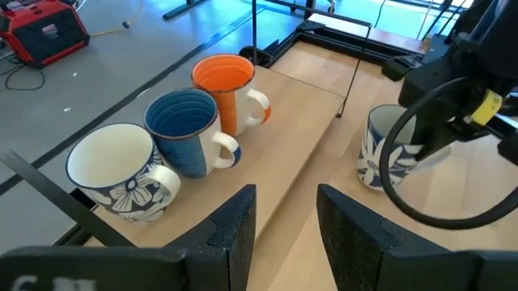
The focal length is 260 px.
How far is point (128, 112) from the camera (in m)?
1.706
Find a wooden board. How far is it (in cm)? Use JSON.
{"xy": [278, 144], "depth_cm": 41.2}
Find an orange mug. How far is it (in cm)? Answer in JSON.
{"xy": [223, 72], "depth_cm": 38.5}
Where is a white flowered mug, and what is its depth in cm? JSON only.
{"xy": [117, 172], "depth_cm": 27.6}
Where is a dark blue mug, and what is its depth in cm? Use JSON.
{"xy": [182, 122], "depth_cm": 35.8}
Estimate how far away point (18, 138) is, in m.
1.564
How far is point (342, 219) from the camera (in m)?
0.078
